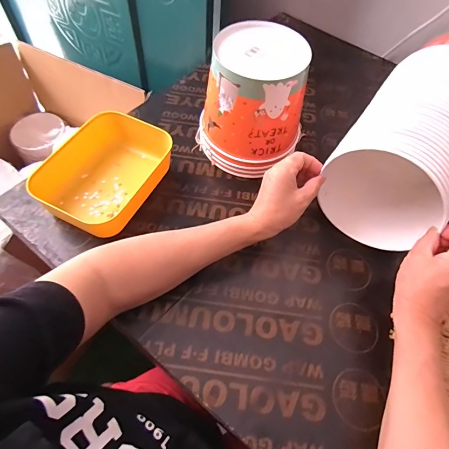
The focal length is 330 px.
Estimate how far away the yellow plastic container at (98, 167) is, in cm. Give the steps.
Edge pixels: (139, 119), (60, 219)
True size ≈ 19.3 cm
Size in the image = √((139 - 60)² + (219 - 119)²) = 127 px
Depth = focal length · true size / size in the image = 330 · 19.3 / 127 = 50.1 cm
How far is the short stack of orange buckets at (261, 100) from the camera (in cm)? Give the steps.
Edge pixels: (269, 21), (241, 177)
True size ≈ 24.5 cm
Size in the image = √((269 - 241)² + (177 - 21)²) = 158 px
Depth = focal length · true size / size in the image = 330 · 24.5 / 158 = 51.2 cm
